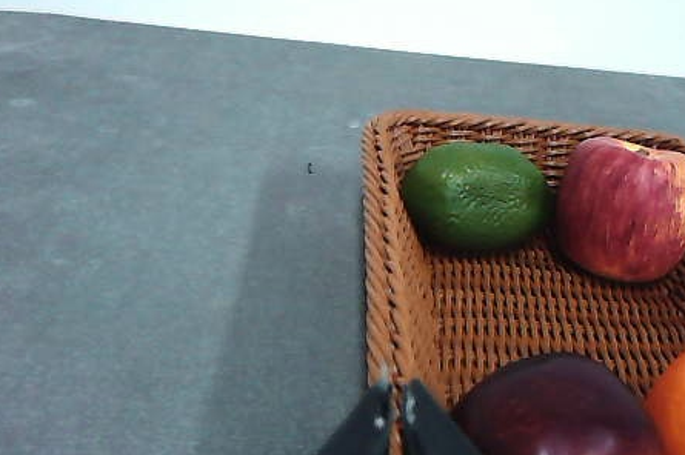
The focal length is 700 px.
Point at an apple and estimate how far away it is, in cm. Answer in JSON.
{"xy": [631, 199], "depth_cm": 33.3}
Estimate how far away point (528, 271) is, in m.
0.37
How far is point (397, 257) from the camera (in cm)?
27.0
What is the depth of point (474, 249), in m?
0.36
